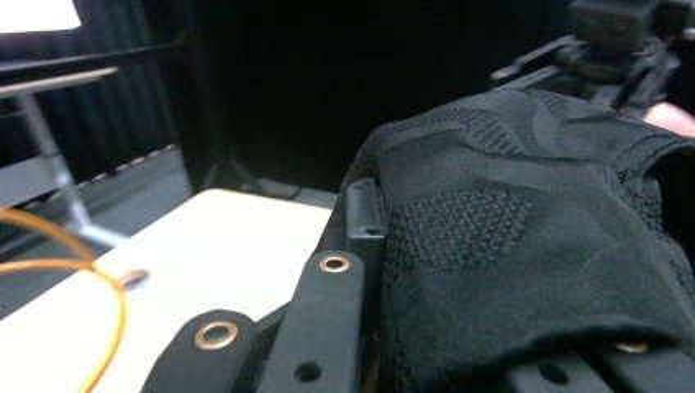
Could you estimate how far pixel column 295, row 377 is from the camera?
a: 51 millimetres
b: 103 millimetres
a: 51 millimetres
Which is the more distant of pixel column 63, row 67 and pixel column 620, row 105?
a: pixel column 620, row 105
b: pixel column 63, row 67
b: pixel column 63, row 67
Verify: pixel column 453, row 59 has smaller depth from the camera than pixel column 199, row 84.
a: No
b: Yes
b: Yes
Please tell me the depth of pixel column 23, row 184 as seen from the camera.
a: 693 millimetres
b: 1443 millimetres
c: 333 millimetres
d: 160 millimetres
b: 1443 millimetres
